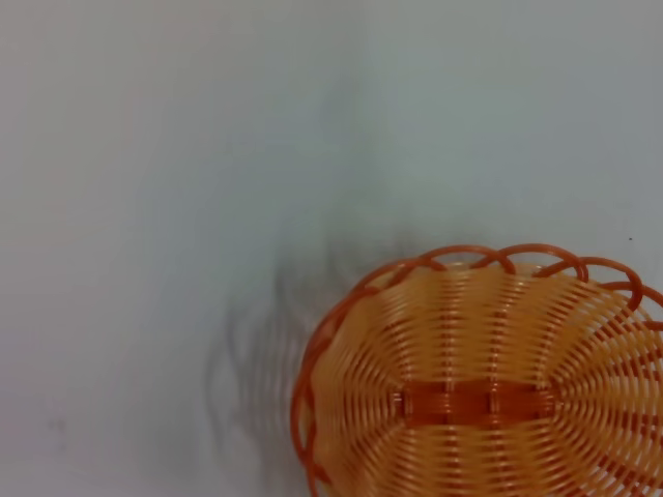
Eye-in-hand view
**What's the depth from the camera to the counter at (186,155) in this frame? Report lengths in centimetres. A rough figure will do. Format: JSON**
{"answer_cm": 27}

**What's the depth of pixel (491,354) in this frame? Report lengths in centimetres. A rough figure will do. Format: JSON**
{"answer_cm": 27}

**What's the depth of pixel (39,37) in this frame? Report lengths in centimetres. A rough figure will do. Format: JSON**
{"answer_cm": 26}

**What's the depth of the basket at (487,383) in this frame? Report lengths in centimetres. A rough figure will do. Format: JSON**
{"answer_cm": 27}

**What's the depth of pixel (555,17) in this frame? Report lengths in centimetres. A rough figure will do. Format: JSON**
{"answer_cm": 31}

